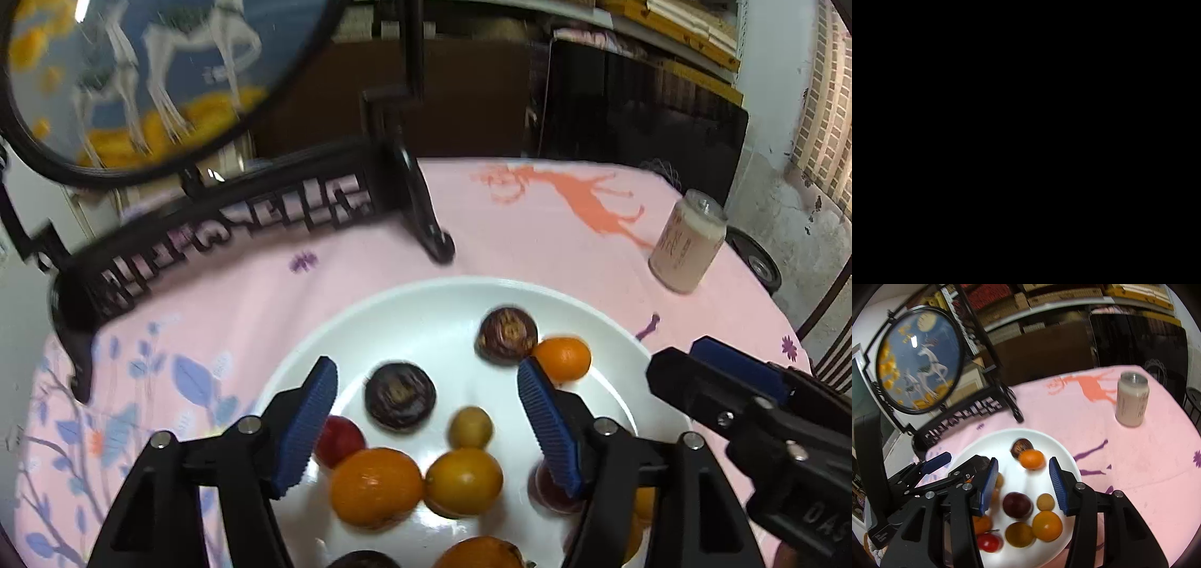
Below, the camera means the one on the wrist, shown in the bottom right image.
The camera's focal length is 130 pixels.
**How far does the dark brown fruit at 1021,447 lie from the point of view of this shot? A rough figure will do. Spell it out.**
twenty-three centimetres

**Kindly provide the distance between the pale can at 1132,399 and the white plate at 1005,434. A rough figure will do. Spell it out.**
twenty-four centimetres

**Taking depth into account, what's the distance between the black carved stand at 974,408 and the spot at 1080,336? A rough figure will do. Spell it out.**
eighty-three centimetres

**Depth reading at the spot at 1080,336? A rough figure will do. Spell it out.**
seventy centimetres

